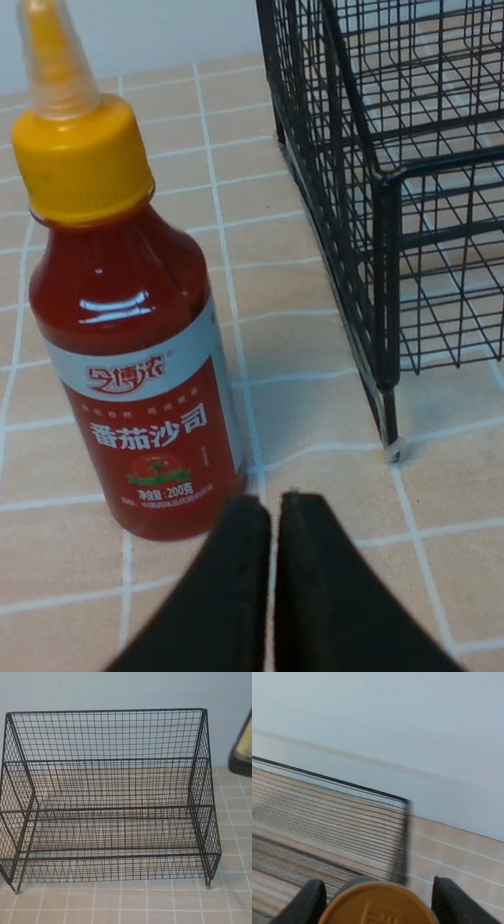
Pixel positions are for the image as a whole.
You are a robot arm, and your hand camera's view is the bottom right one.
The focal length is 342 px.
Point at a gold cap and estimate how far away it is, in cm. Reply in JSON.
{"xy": [379, 918], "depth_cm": 8.6}
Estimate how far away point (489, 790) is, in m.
0.494
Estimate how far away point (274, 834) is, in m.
0.654
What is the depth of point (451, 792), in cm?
53.4
